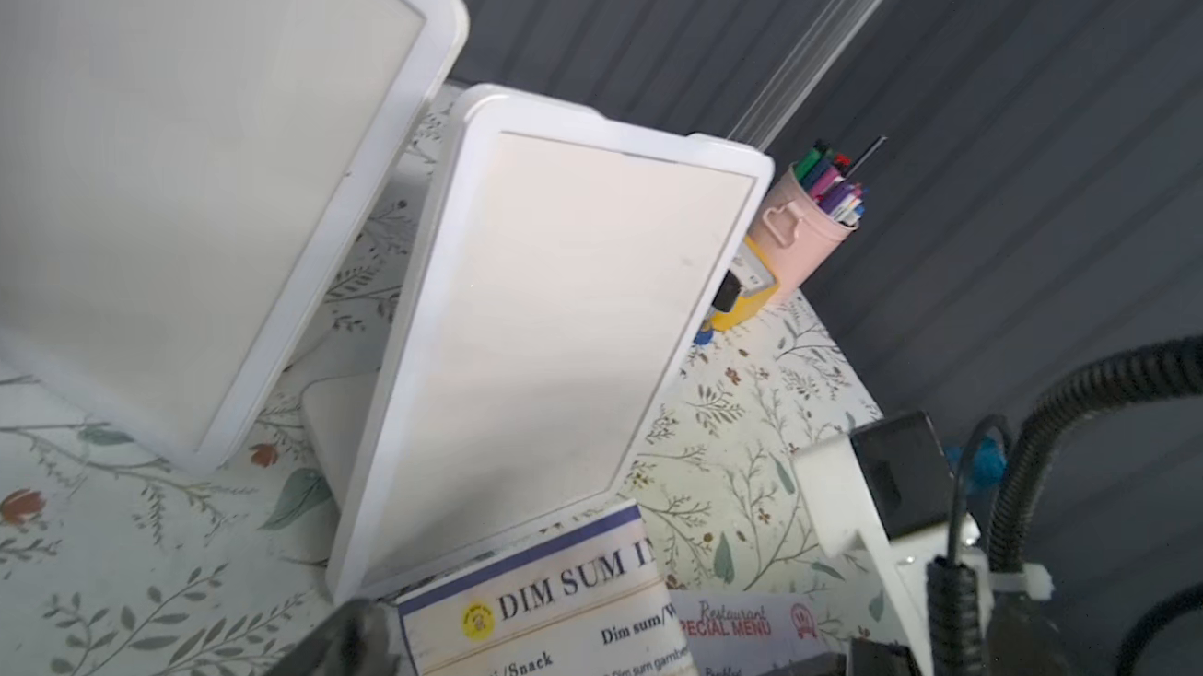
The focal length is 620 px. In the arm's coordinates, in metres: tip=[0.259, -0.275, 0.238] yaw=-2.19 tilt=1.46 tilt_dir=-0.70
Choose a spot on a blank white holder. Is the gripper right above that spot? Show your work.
Blank white holder: at (139, 126)
Going straight down, the gripper lands: below the picture
Gap right in the picture: about -0.163 m
Gap up in the picture: about 0.158 m
Picture right, in the arm's axes = (cos(yaw), sin(yaw)) = (cos(-2.19), sin(-2.19)) = (-0.580, -0.814)
Picture up, in the arm's axes = (-sin(yaw), cos(yaw)) = (0.814, -0.580)
Move = gap right * picture right + gap up * picture up = -0.163 * (-0.580, -0.814) + 0.158 * (0.814, -0.580) = (0.223, 0.041) m
New position = tip + move = (0.259, -0.275) + (0.223, 0.041) = (0.482, -0.234) m
Length of the move = sqrt(0.223^2 + 0.041^2) = 0.227 m
Lined up (within 0.02 m)? 0.227 >= 0.02, so no
